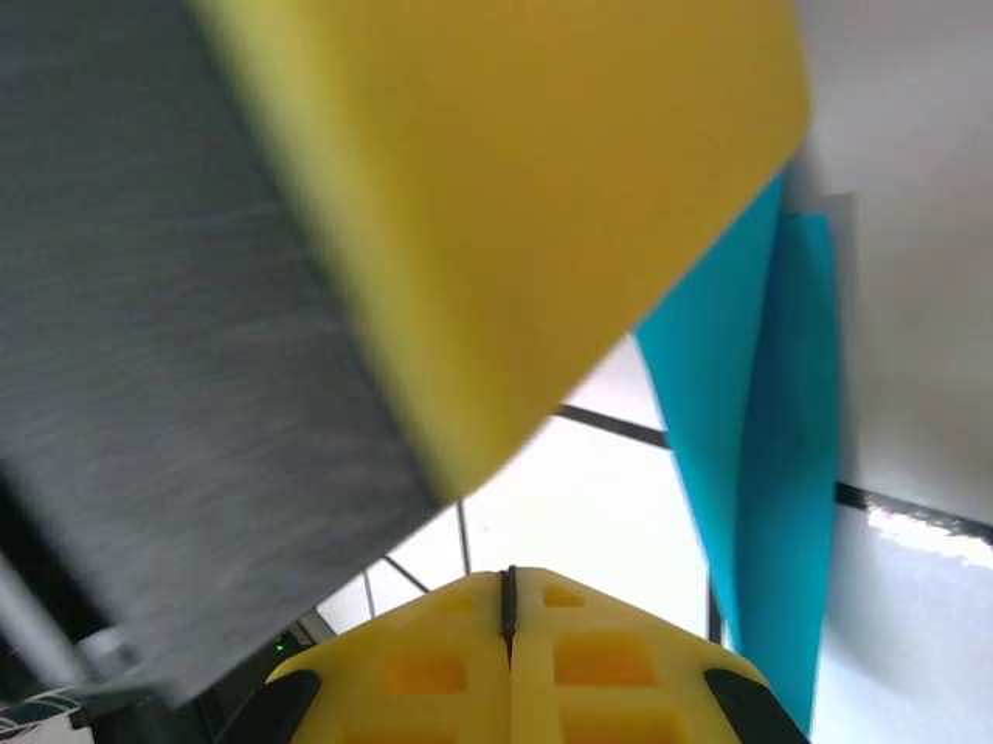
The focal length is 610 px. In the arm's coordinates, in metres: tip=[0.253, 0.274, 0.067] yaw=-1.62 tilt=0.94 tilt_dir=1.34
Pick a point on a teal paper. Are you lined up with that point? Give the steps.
Teal paper: at (761, 467)
Going straight down, the gripper lands at: (716, 497)
Gap right in the image ≈ 0.008 m
Gap up in the image ≈ 0.010 m
Image right, in the arm's axes = (cos(yaw), sin(yaw)) = (cos(-1.62), sin(-1.62)) = (-0.049, -0.999)
Image up, in the arm's axes = (-sin(yaw), cos(yaw)) = (0.999, -0.049)
Move = gap right × image right + gap up × image up = 0.008 × (-0.049, -0.999) + 0.010 × (0.999, -0.049) = (0.010, -0.008) m
Goal = tip + move = (0.253, 0.274) + (0.010, -0.008) = (0.263, 0.266) m
Length of the move = √(0.010² + (-0.008)²) = 0.013 m
Lined up (within 0.02 m)? 0.013 < 0.02, so yes
